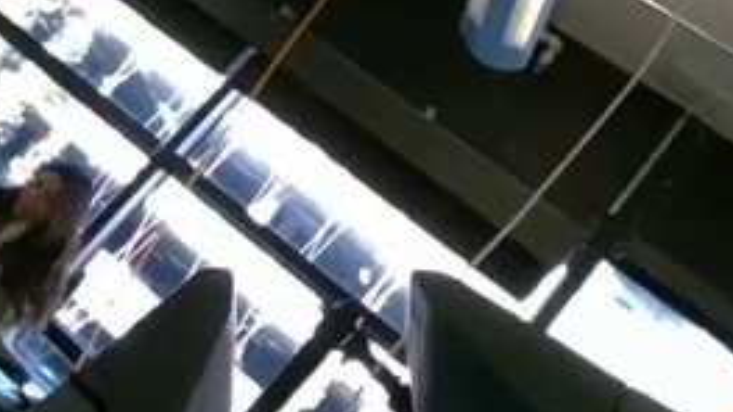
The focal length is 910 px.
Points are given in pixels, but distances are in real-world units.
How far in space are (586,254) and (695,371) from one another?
55.1 cm

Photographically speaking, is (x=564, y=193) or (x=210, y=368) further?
(x=564, y=193)

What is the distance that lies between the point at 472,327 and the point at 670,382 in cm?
356.5

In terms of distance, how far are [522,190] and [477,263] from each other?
320 mm

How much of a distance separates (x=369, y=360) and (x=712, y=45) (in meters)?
2.171

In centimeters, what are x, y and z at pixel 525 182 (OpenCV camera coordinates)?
(58.1, -9.5, 352.2)

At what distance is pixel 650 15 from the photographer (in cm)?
330.5

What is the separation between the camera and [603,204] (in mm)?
3524

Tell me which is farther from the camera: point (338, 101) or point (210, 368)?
point (338, 101)

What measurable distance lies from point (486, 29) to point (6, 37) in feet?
6.709

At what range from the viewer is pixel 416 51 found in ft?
11.850

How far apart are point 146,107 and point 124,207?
1.395 feet

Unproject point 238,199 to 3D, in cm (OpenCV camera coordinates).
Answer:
(-50.7, -2.9, 349.5)

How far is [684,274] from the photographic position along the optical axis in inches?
136.25

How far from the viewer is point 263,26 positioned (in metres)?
3.566

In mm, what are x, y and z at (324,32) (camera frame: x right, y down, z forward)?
(-175, -699, 3596)

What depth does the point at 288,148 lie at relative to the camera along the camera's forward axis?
11.692 ft

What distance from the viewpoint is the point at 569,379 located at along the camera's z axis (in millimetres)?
79

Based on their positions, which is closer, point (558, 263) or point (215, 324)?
point (215, 324)

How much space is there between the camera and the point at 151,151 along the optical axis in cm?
347.5

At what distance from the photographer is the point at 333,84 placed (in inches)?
139.81
